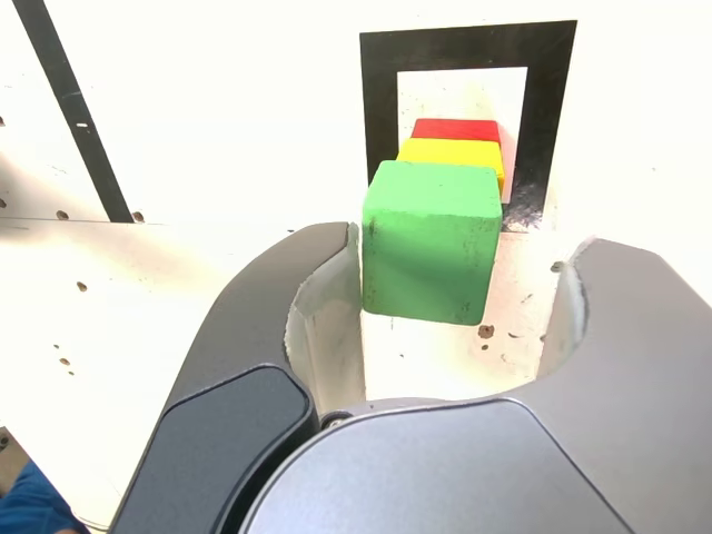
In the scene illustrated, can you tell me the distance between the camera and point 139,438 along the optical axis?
1.561 ft

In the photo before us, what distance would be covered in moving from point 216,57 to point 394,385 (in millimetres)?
255

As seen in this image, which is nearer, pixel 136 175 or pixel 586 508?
pixel 586 508

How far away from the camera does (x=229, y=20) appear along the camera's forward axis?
0.218 m

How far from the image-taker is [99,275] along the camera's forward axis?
0.342 metres

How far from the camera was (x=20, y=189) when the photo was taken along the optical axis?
310mm

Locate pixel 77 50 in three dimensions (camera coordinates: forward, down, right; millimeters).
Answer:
(243, -123, -155)

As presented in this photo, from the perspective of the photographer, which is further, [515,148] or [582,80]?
[515,148]

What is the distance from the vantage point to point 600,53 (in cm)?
19.4

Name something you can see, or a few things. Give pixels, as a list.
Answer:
- green cube (432, 239)

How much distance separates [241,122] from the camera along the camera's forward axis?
247 millimetres

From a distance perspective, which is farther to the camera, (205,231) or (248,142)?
(205,231)

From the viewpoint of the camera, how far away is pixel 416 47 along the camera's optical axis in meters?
0.207

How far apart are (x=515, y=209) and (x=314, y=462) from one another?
0.714ft

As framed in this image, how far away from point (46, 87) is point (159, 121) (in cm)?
7.4

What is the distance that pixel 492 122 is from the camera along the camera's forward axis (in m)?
0.216

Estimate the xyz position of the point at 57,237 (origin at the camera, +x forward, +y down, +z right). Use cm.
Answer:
(32.8, -2.3, -22.5)

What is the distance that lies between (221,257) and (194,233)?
0.025 metres
